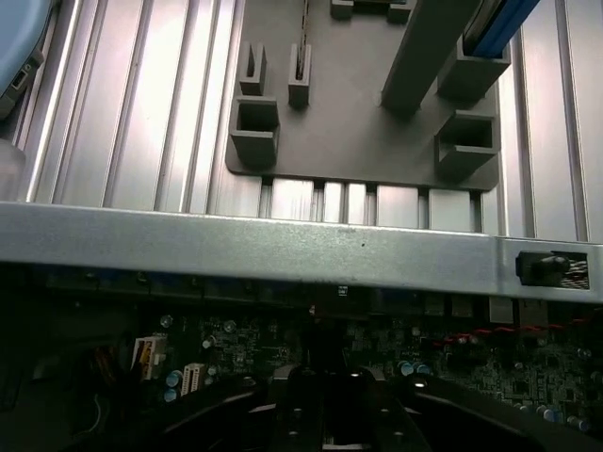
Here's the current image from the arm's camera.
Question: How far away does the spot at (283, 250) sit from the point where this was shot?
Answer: 4 inches

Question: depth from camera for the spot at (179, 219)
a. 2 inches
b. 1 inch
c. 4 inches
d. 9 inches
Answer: c

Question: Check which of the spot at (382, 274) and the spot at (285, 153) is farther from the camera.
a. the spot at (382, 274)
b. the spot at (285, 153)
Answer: b

